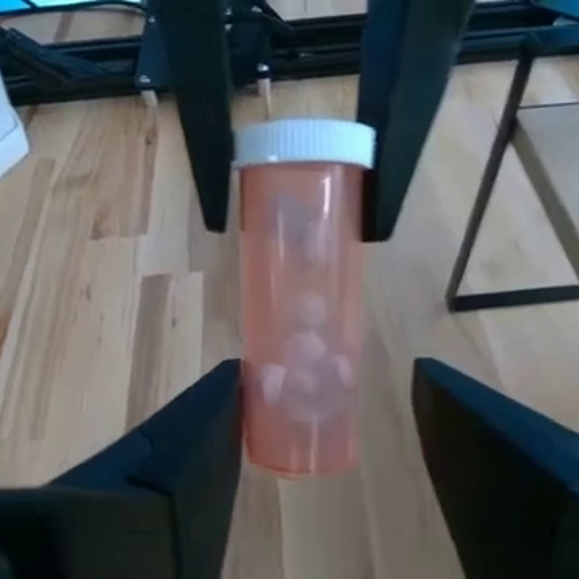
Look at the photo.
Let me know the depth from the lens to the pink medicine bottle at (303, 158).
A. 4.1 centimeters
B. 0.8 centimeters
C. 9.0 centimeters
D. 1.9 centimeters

C. 9.0 centimeters

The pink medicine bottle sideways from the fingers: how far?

Left by 0.8 centimeters.

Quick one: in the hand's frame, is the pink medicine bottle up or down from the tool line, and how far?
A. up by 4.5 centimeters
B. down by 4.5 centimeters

A. up by 4.5 centimeters

